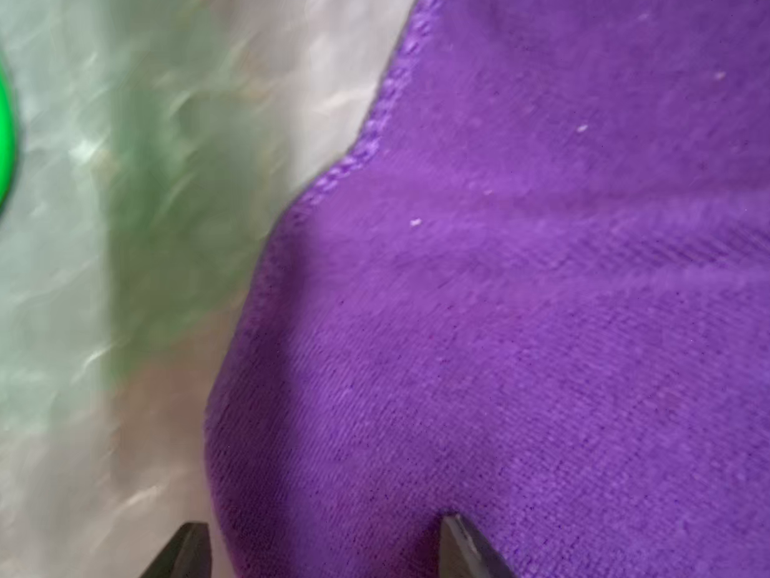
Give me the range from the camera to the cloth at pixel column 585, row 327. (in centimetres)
8.3 cm.
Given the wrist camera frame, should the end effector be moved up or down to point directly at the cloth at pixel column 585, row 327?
Up.
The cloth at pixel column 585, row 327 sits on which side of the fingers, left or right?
Right.
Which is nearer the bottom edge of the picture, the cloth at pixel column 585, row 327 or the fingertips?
The fingertips.
